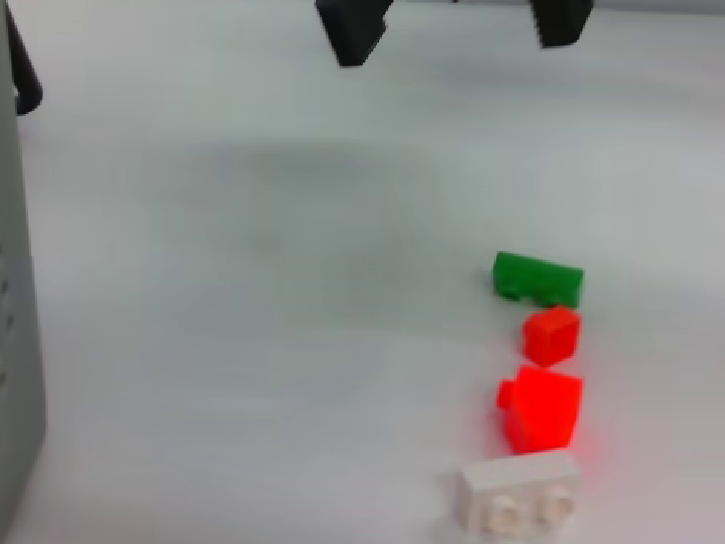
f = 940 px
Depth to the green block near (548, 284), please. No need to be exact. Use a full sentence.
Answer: The distance between the camera and the green block near (548, 284) comes out to 14 inches.
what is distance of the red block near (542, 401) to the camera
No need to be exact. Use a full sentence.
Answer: The red block near (542, 401) is at a depth of 11 inches.
